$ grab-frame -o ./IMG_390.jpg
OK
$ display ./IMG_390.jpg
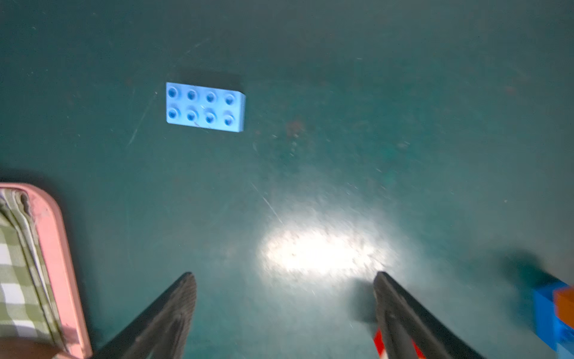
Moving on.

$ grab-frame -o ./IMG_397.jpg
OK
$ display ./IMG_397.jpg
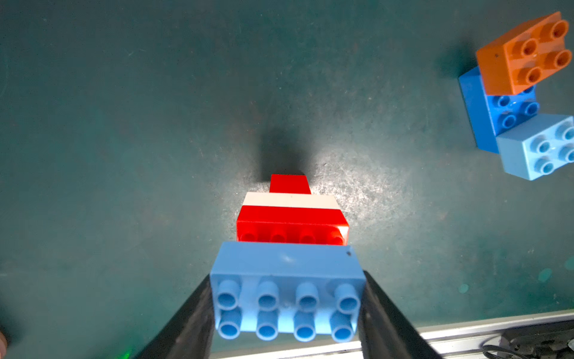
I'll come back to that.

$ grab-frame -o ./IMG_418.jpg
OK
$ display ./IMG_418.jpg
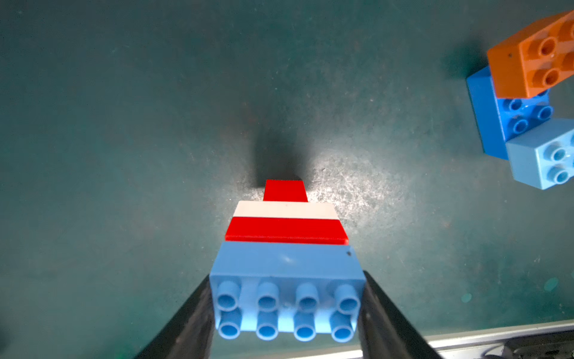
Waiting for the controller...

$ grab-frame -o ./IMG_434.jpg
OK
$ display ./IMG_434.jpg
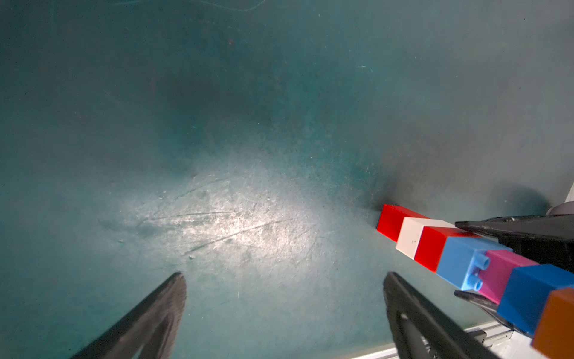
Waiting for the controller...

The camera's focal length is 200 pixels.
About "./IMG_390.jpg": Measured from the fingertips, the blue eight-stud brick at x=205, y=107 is 0.149 m away.
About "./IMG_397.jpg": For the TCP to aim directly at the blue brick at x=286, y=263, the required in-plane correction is 0.000 m to the right and 0.024 m up.
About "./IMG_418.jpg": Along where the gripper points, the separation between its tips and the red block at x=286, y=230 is 0.010 m.
